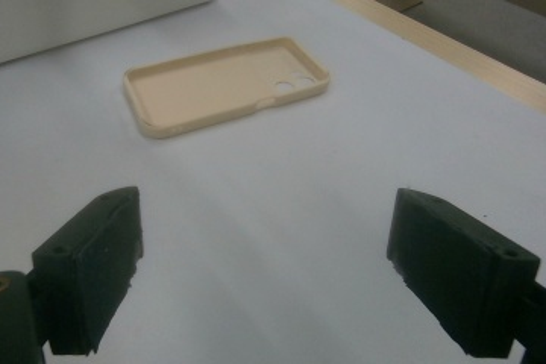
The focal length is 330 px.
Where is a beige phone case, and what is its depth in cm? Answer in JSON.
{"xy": [190, 93], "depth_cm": 27.6}
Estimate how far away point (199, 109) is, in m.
0.265
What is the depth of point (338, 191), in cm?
22.6
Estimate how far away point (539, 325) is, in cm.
6.0
